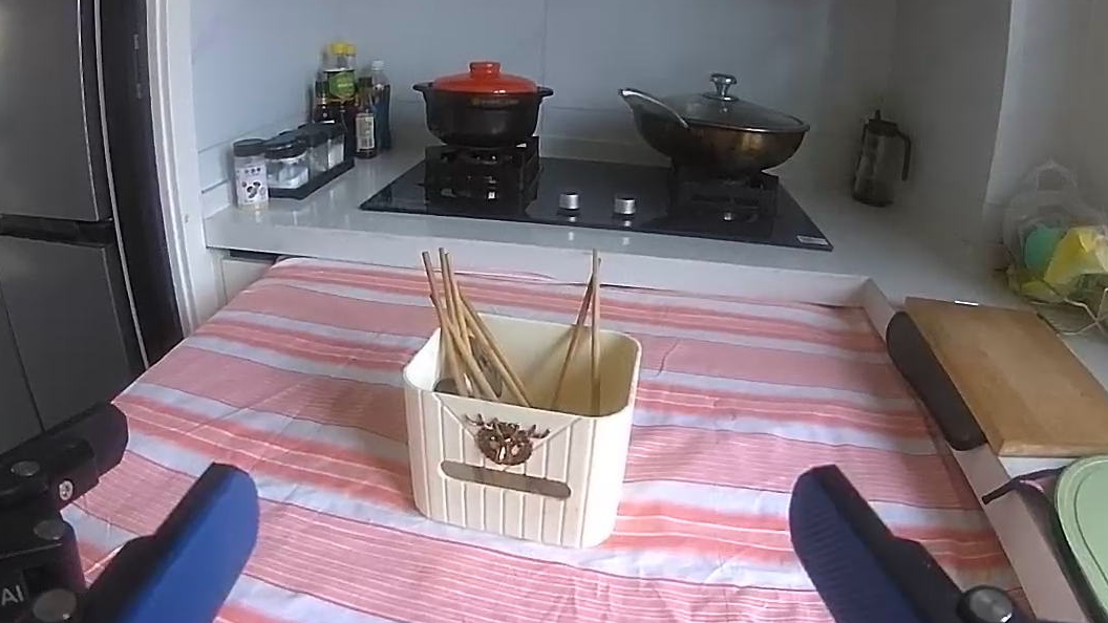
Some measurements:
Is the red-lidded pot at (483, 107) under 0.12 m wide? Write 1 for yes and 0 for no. 0
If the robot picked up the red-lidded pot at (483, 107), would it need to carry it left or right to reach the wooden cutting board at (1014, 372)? Right.
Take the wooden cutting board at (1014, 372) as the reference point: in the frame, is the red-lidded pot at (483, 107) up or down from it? Up.
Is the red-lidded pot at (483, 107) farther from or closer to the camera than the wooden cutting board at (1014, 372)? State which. Farther.
